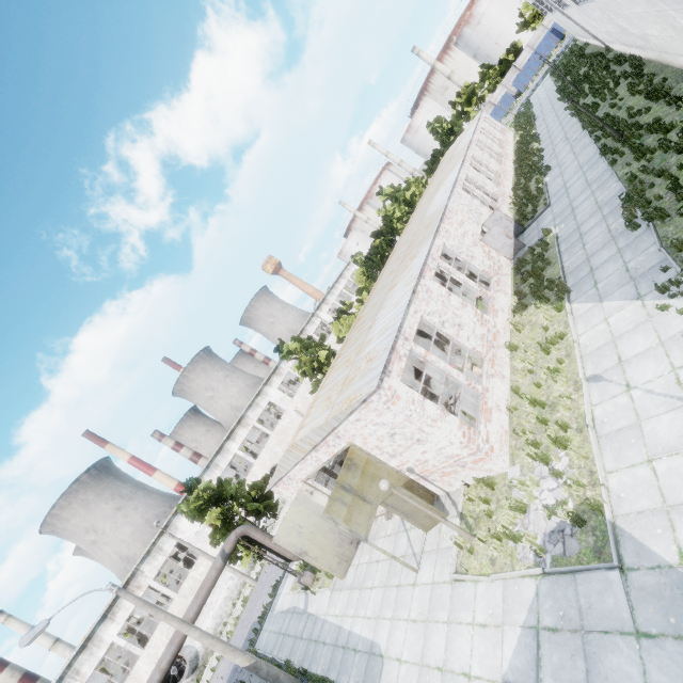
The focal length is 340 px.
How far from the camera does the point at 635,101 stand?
1731 centimetres

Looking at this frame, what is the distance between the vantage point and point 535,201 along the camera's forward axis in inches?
845

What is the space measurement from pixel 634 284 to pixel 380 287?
40.5ft

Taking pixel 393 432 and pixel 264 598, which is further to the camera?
pixel 264 598

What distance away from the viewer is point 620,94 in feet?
64.2

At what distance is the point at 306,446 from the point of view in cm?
1383

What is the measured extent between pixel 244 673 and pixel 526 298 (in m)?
26.9

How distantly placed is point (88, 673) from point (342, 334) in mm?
34229

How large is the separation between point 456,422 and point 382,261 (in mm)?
35624

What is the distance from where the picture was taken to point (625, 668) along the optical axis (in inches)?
223

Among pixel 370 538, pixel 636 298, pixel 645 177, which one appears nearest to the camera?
pixel 636 298

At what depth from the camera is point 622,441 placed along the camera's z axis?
791 centimetres

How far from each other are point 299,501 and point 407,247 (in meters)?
16.2

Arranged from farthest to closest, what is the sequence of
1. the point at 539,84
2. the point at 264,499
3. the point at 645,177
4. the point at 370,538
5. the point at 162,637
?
the point at 539,84
the point at 162,637
the point at 264,499
the point at 370,538
the point at 645,177

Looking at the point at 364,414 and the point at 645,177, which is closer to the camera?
the point at 364,414

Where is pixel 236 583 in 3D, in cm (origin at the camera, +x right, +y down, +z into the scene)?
(-1030, 2369, 3347)

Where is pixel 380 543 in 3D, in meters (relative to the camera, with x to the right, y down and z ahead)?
(1.72, 8.93, 15.09)

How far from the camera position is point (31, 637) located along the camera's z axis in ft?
39.4

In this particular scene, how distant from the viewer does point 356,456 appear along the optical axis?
503 inches

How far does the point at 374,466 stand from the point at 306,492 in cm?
562

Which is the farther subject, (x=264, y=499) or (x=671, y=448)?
(x=264, y=499)

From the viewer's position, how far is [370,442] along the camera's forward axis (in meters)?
12.4

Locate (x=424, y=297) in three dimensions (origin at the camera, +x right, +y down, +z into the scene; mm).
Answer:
(3411, -1827, 14086)
